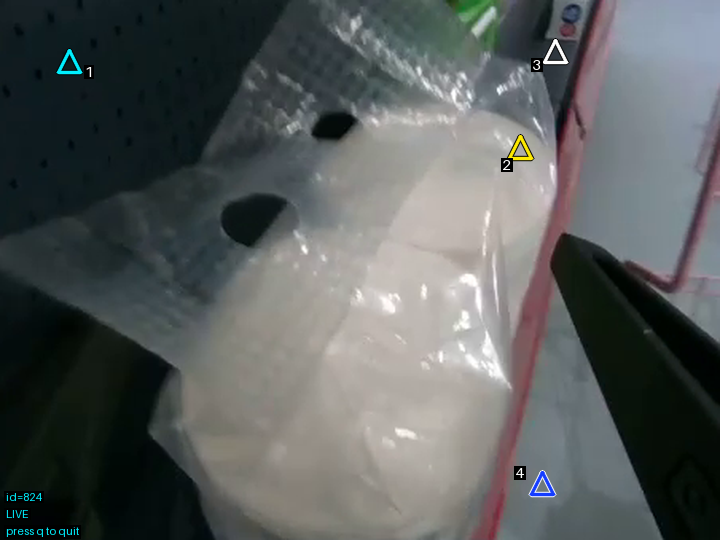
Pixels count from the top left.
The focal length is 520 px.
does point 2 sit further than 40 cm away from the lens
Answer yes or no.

No.

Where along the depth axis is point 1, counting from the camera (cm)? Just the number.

26.9

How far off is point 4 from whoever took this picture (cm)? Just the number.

112.8

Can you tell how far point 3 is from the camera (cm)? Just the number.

62.0

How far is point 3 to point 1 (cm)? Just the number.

53.4

